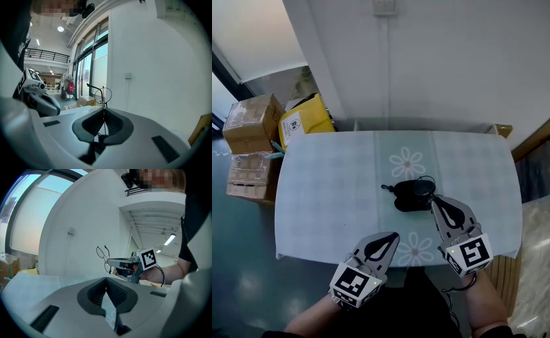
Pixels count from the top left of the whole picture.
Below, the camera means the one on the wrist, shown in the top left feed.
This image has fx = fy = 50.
Relative to the camera, the spot at pixel 72,104 sits at a depth of 116 centimeters.
The spot at pixel 89,76 lies at roughly 174 centimeters from the camera.
Comparing how far the spot at pixel 63,93 and the spot at pixel 139,89 are from the camera, the farther is the spot at pixel 63,93.
Along the camera's viewing axis, the spot at pixel 104,64 is 140 centimeters out.
Relative to the camera, the spot at pixel 137,80 sits at a depth of 58 centimeters.
From the viewpoint of this photo, the spot at pixel 76,56 is 325 centimeters away.
